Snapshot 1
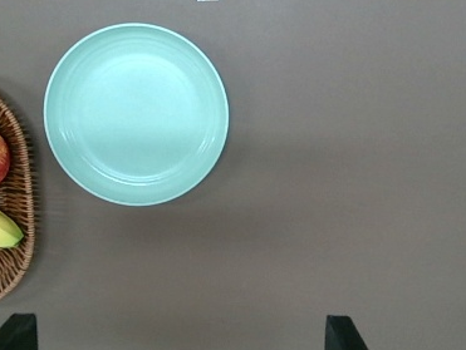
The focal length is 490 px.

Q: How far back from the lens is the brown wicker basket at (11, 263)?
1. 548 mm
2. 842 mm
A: 1. 548 mm
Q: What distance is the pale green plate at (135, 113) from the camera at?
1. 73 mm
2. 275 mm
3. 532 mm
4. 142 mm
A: 3. 532 mm
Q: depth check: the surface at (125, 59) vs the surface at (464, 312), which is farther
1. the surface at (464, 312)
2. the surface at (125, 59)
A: 1. the surface at (464, 312)
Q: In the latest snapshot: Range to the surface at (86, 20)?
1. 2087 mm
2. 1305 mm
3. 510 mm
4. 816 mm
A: 3. 510 mm
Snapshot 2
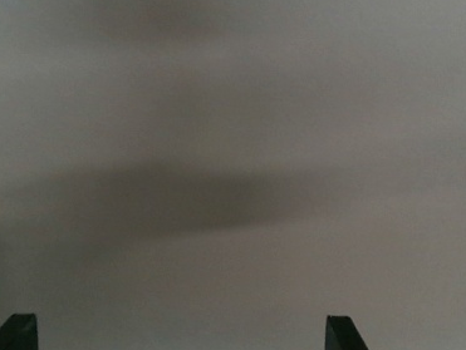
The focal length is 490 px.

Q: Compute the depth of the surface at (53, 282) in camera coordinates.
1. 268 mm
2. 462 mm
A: 1. 268 mm
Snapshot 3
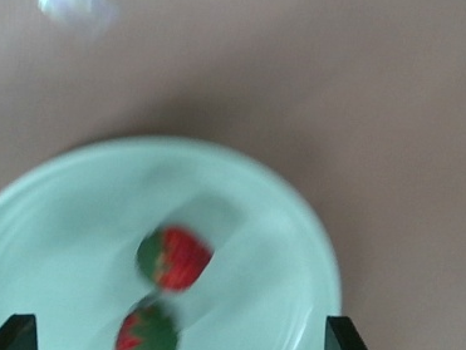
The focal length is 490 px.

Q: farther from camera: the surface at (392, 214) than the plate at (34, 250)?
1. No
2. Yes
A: 2. Yes
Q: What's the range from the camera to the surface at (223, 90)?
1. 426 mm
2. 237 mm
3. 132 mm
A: 2. 237 mm
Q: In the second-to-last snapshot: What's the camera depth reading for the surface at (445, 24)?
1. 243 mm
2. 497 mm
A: 1. 243 mm
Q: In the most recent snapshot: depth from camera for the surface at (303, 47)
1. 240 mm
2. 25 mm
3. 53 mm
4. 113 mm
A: 1. 240 mm
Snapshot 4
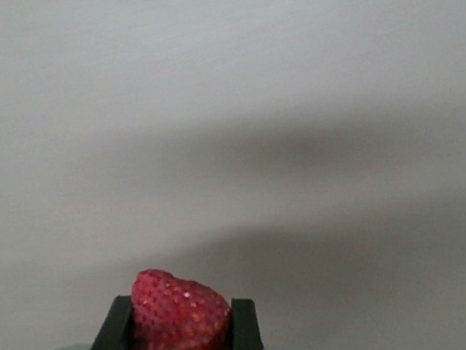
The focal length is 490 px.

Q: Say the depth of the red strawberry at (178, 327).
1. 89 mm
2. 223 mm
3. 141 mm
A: 3. 141 mm
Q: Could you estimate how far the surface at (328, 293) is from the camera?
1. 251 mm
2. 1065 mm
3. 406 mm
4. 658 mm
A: 1. 251 mm
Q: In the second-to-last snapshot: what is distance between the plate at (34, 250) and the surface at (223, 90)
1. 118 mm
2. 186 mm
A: 1. 118 mm
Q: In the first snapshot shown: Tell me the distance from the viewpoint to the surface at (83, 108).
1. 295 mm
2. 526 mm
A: 2. 526 mm
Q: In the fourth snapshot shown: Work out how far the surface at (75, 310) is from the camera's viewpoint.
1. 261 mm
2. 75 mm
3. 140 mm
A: 1. 261 mm
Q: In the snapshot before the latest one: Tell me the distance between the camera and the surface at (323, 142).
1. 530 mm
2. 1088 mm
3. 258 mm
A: 3. 258 mm
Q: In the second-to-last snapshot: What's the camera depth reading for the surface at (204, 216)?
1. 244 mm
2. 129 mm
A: 1. 244 mm
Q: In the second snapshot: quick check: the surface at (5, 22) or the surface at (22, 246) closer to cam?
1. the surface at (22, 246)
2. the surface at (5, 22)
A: 2. the surface at (5, 22)
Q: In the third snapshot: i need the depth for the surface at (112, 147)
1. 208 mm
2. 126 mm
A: 1. 208 mm
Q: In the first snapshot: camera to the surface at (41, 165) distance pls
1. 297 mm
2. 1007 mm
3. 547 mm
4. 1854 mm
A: 3. 547 mm
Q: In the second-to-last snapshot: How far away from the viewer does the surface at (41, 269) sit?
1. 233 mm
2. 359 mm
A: 1. 233 mm
